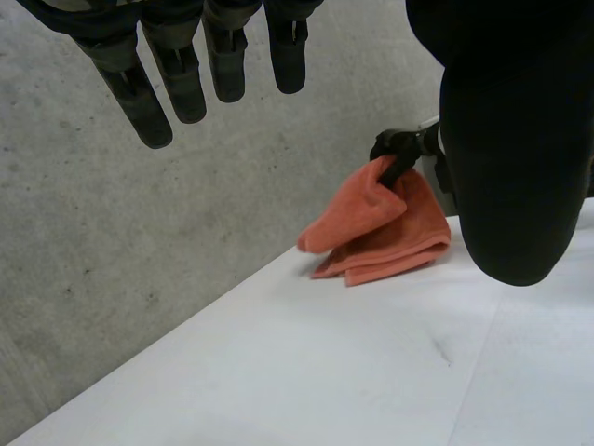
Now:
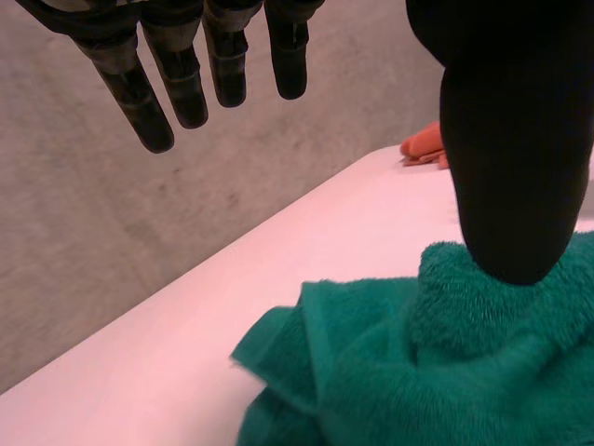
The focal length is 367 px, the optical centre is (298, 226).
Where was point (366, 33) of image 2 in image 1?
[294, 131]
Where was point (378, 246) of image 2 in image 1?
[295, 366]
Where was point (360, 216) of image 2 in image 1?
[282, 323]
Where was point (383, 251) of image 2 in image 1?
[299, 374]
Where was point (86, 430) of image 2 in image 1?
out of view
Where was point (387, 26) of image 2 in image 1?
[315, 125]
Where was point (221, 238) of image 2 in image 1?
[135, 343]
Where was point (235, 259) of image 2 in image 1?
[147, 371]
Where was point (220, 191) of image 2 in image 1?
[137, 290]
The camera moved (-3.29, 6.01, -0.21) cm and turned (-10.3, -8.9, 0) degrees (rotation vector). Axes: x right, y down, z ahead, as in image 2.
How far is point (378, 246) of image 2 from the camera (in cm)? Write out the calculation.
In image 1: (295, 366)
Lens distortion: small
Without the rotation = (295, 366) rotated by (10.3, 8.9, 0) degrees = (351, 295)
Parallax in y = 295 - 246 = 49 px
Pixels from centre = 295 - 226 = 69 px
Depth = (focal length * move down - pixels from centre * move ahead) / parallax = (367 * 6.01 - 69 * (-0.21)) / 49 = (2205.67 - (-14.49)) / 49 = 2220.16 / 49 = 45.3 cm
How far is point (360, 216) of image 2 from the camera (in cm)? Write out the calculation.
In image 1: (282, 323)
Lens distortion: small
Without the rotation = (282, 323) rotated by (10.3, 8.9, 0) degrees = (339, 255)
Parallax in y = 255 - 216 = 39 px
Pixels from centre = 255 - 226 = 29 px
Depth = (focal length * move down - pixels from centre * move ahead) / parallax = (367 * 6.01 - 29 * (-0.21)) / 39 = (2205.67 - (-6.09)) / 39 = 2211.76 / 39 = 56.7 cm
